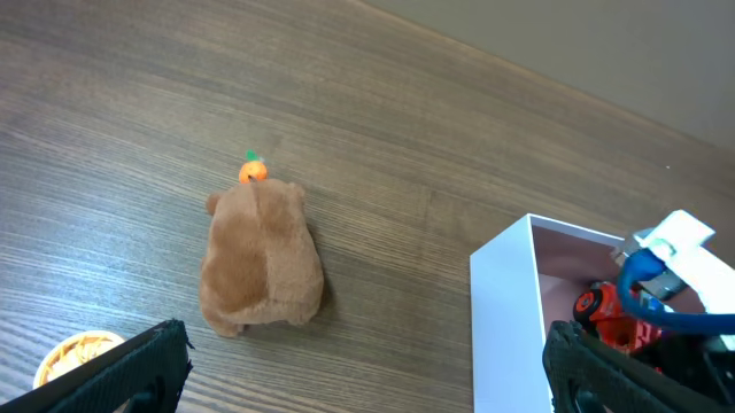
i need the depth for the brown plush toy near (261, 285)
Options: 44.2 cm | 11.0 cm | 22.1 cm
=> 22.1 cm
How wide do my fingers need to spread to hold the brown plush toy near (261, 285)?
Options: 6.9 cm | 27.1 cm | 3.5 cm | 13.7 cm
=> 6.9 cm
